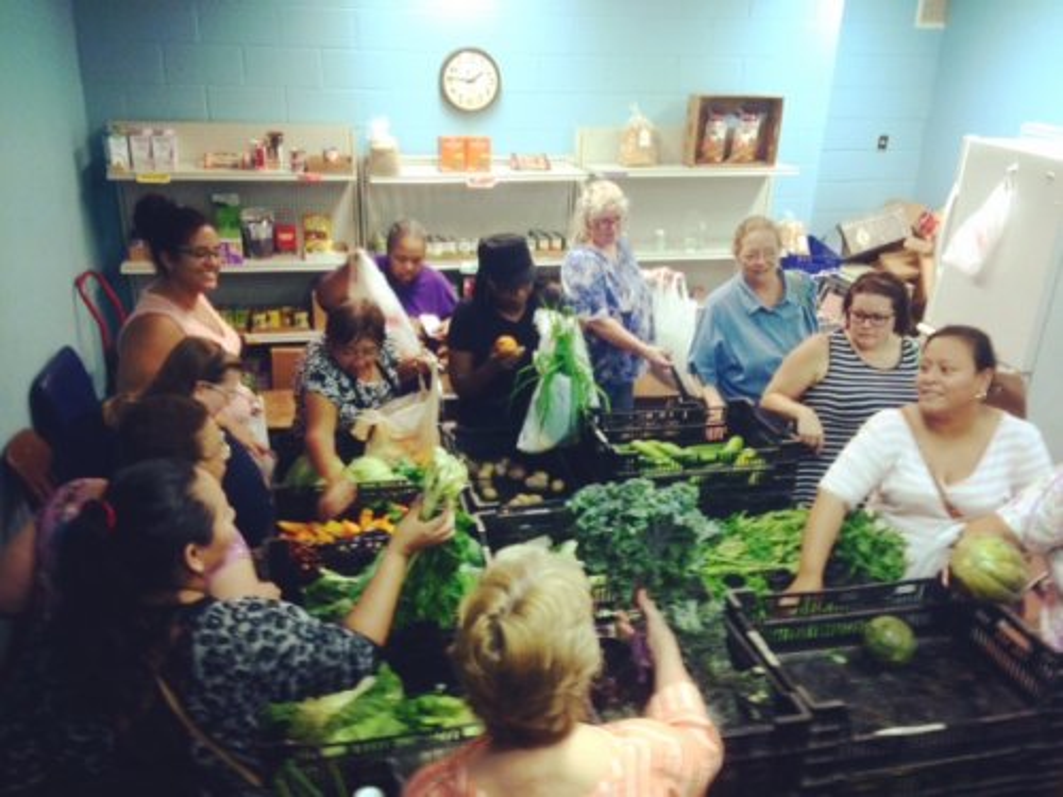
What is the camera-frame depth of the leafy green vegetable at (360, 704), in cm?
157.3
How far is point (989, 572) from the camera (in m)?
1.937
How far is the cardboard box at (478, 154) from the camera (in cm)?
521.1
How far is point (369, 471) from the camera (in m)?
2.495
